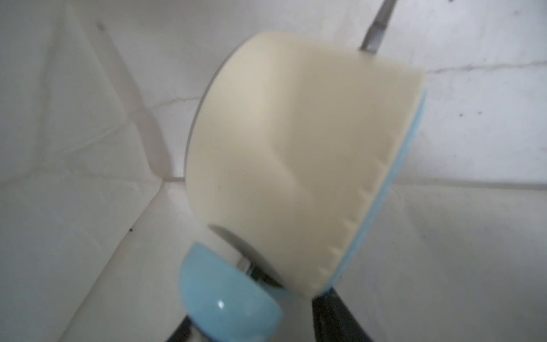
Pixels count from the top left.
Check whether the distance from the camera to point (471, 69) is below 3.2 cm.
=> No.
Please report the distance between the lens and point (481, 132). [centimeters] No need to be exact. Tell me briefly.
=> The distance from the camera to point (481, 132) is 9 cm.
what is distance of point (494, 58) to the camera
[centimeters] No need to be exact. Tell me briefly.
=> Point (494, 58) is at a depth of 7 cm.
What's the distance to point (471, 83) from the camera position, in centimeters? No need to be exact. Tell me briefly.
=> The camera is separated from point (471, 83) by 8 cm.
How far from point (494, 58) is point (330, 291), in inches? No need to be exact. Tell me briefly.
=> Measured in 3D, the distance from point (330, 291) to point (494, 58) is 4 in.
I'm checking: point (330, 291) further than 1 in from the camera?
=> Yes.
